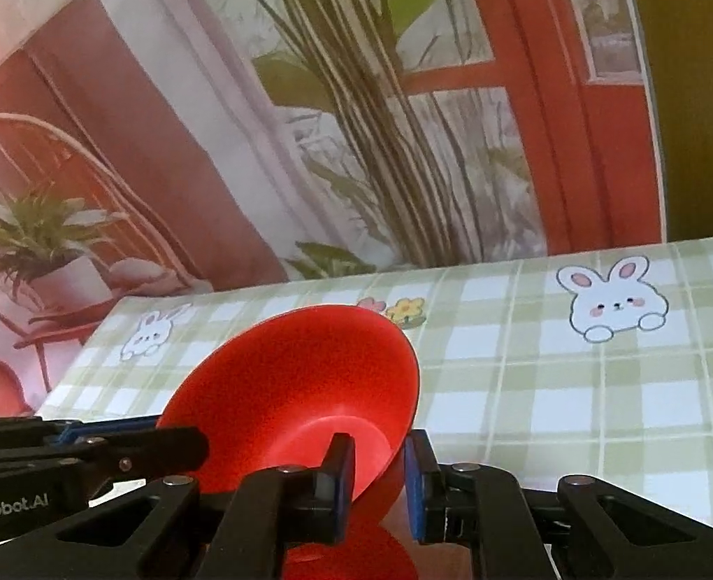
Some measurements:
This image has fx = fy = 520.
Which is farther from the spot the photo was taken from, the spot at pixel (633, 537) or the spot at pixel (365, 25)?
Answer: I think the spot at pixel (365, 25).
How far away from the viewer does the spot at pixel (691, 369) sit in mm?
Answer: Around 269 millimeters.
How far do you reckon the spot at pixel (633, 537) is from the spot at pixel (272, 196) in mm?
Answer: Straight line: 481 millimeters.
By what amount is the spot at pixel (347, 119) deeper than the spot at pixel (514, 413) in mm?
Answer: Something like 125 millimeters.
